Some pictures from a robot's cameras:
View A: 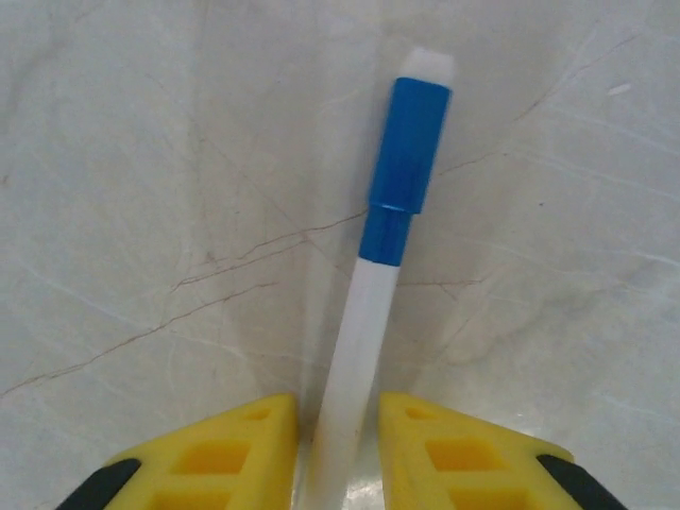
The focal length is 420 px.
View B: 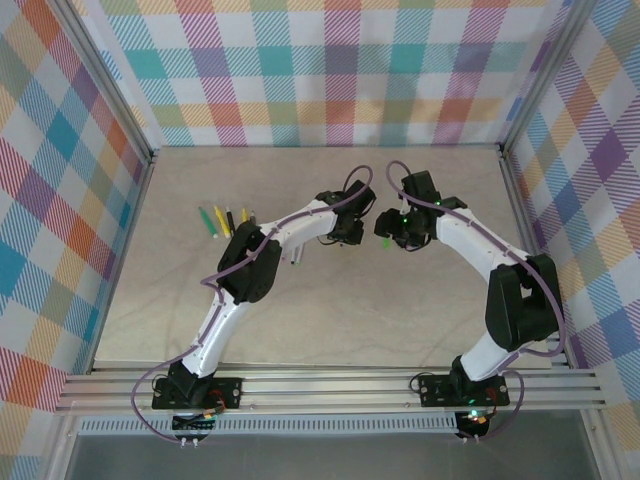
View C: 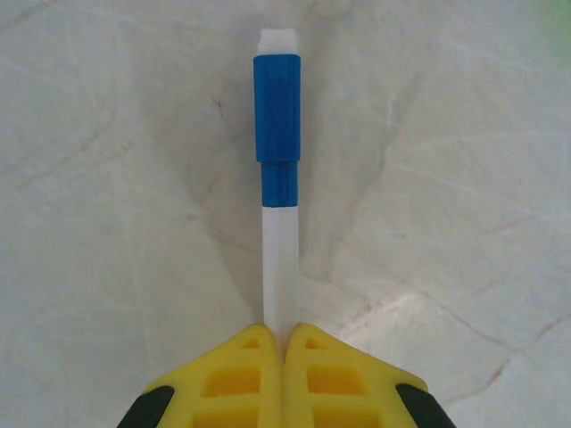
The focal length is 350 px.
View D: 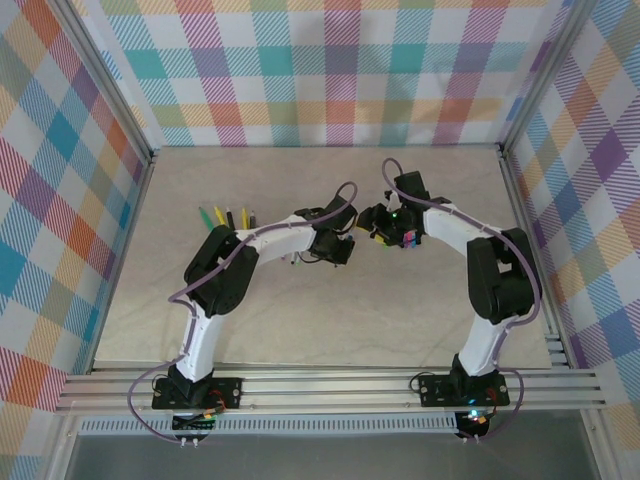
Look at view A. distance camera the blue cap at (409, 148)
Approximately 0.077 meters.
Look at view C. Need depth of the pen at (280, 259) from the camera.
Looks like 0.087 meters.
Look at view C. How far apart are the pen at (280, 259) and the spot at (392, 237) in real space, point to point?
I get 0.037 meters.
